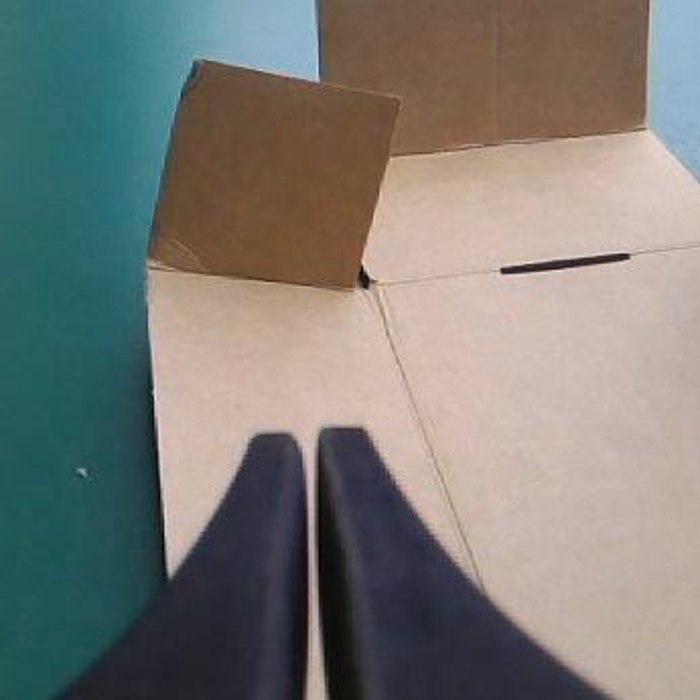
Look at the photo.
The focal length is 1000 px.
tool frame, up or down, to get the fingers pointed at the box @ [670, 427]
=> In the tool frame, the vertical direction toward the box @ [670, 427] is down.
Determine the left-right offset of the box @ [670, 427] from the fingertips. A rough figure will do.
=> The side offset from the fingertips to the box @ [670, 427] works out to 14 centimetres to the right.
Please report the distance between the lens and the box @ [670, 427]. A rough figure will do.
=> From the lens, the box @ [670, 427] is about 38 centimetres away.
